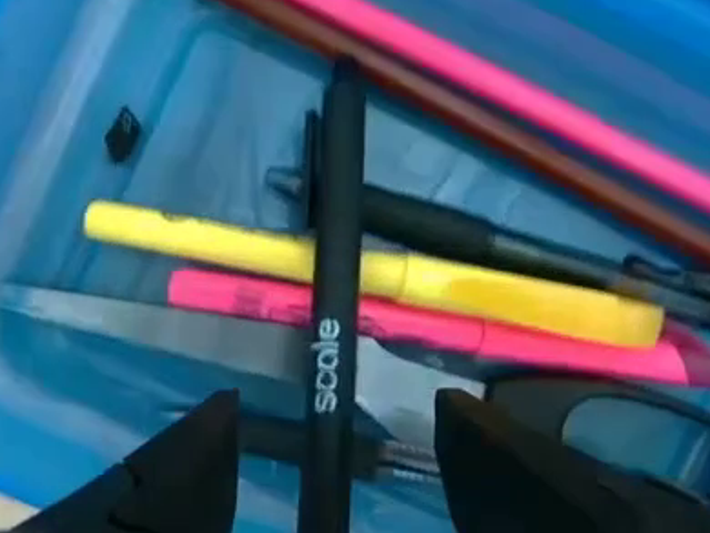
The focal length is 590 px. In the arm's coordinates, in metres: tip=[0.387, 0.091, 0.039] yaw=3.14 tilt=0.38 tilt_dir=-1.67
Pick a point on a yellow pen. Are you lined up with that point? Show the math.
Yellow pen: at (419, 281)
Where the gripper would land: (338, 410)
Error right in the image ≈ 0.017 m
Error up in the image ≈ 0.025 m
Image right, in the arm's axes = (cos(yaw), sin(yaw)) = (cos(3.14), sin(3.14)) = (-1.000, 0.002)
Image up, in the arm's axes = (-sin(yaw), cos(yaw)) = (-0.002, -1.000)
Move = error right × image right + error up × image up = 0.017 × (-1.000, 0.002) + 0.025 × (-0.002, -1.000) = (-0.017, -0.025) m
New position = tip + move = (0.387, 0.091) + (-0.017, -0.025) = (0.370, 0.066) m
Length of the move = √((-0.017)² + (-0.025)²) = 0.030 m
Lined up (within 0.02 m)? 0.030 ≥ 0.02, so no
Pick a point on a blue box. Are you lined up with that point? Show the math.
Blue box: at (15, 399)
Where the gripper would land: (338, 410)
Error right in the image ≈ -0.069 m
Error up in the image ≈ -0.001 m
Image right, in the arm's axes = (cos(yaw), sin(yaw)) = (cos(3.14), sin(3.14)) = (-1.000, 0.002)
Image up, in the arm's axes = (-sin(yaw), cos(yaw)) = (-0.002, -1.000)
Move = error right × image right + error up × image up = -0.069 × (-1.000, 0.002) + (-0.001) × (-0.002, -1.000) = (0.069, 0.001) m
New position = tip + move = (0.387, 0.091) + (0.069, 0.001) = (0.456, 0.092) m
Length of the move = √(0.069² + 0.001²) = 0.069 m
Lined up (within 0.02 m)? 0.069 ≥ 0.02, so no
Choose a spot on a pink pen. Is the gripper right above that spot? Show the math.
Pink pen: at (679, 362)
Where the gripper would land: (338, 410)
Error right in the image ≈ 0.078 m
Error up in the image ≈ 0.007 m
Image right, in the arm's axes = (cos(yaw), sin(yaw)) = (cos(3.14), sin(3.14)) = (-1.000, 0.002)
Image up, in the arm's axes = (-sin(yaw), cos(yaw)) = (-0.002, -1.000)
Move = error right × image right + error up × image up = 0.078 × (-1.000, 0.002) + 0.007 × (-0.002, -1.000) = (-0.078, -0.007) m
New position = tip + move = (0.387, 0.091) + (-0.078, -0.007) = (0.309, 0.084) m
Length of the move = √((-0.078)² + (-0.007)²) = 0.078 m
Lined up (within 0.02 m)? 0.078 ≥ 0.02, so no
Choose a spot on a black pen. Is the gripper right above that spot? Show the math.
Black pen: at (703, 299)
Where the gripper would land: (338, 410)
Error right in the image ≈ 0.085 m
Error up in the image ≈ 0.021 m
Image right, in the arm's axes = (cos(yaw), sin(yaw)) = (cos(3.14), sin(3.14)) = (-1.000, 0.002)
Image up, in the arm's axes = (-sin(yaw), cos(yaw)) = (-0.002, -1.000)
Move = error right × image right + error up × image up = 0.085 × (-1.000, 0.002) + 0.021 × (-0.002, -1.000) = (-0.085, -0.021) m
New position = tip + move = (0.387, 0.091) + (-0.085, -0.021) = (0.302, 0.070) m
Length of the move = √((-0.085)² + (-0.021)²) = 0.088 m
Lined up (within 0.02 m)? 0.088 ≥ 0.02, so no
